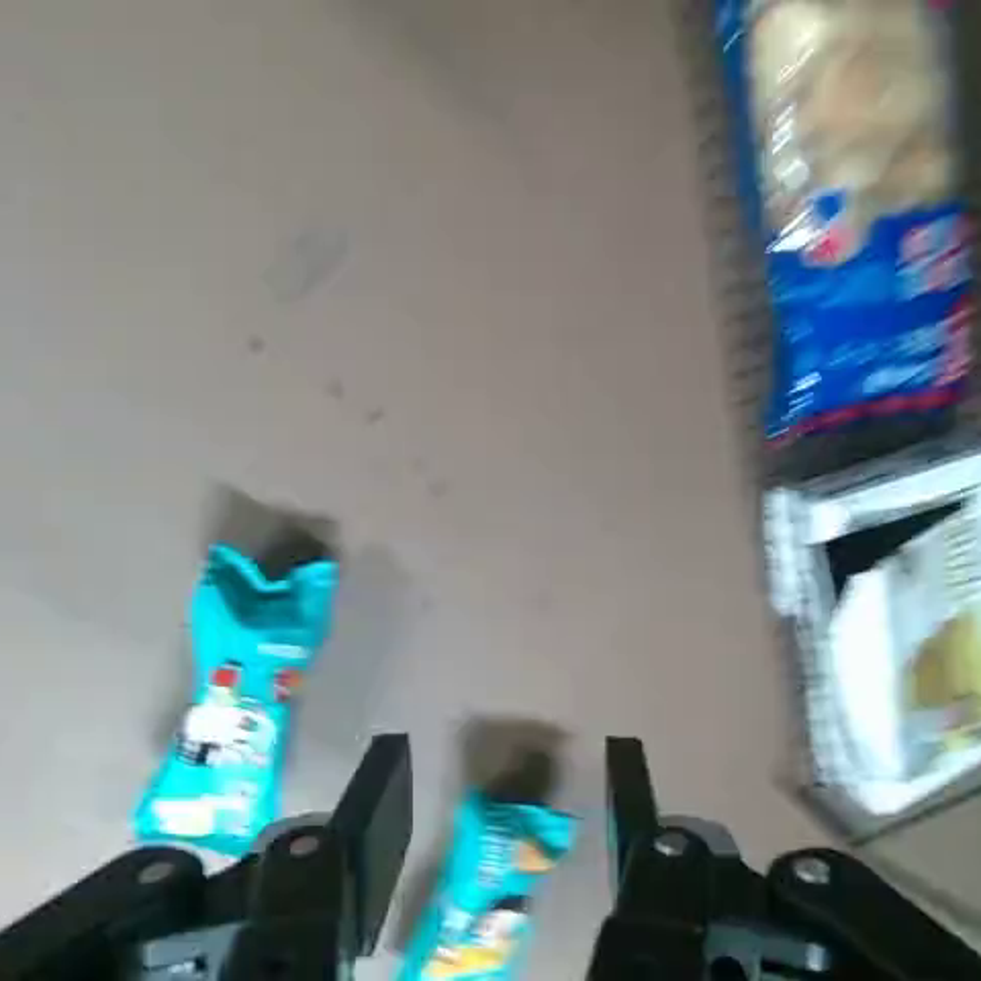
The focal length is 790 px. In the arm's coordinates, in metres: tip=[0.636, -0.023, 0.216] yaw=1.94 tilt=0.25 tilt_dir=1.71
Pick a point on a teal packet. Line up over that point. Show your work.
Teal packet: at (473, 930)
Spot straight below the gripper: (425, 540)
Gap right in the picture ≈ 0.012 m
Gap up in the picture ≈ -0.175 m
Picture right, in the arm's axes = (cos(yaw), sin(yaw)) = (cos(1.94), sin(1.94)) = (-0.361, 0.933)
Picture up, in the arm's axes = (-sin(yaw), cos(yaw)) = (-0.933, -0.361)
Move = gap right × picture right + gap up × picture up = 0.012 × (-0.361, 0.933) + (-0.175) × (-0.933, -0.361) = (0.159, 0.074) m
Goal = tip + move = (0.636, -0.023) + (0.159, 0.074) = (0.795, 0.051) m
Distance to move = √(0.159² + 0.074²) = 0.175 m
Lined up already (within 0.02 m)? 0.175 ≥ 0.02, so no
